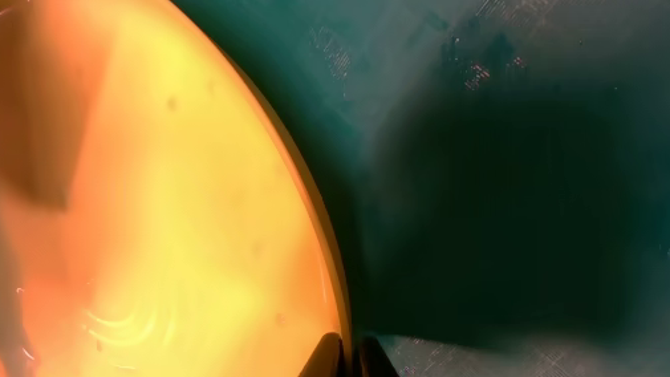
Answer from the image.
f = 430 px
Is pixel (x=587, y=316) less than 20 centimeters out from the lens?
Yes
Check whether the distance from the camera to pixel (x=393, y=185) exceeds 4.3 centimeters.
Yes
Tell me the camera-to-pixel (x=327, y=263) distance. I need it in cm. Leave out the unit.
10.4
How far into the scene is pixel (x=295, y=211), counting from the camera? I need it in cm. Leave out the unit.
10.5
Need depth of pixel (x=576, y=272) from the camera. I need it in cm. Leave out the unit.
8.8
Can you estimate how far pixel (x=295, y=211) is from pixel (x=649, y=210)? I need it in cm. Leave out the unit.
7.4
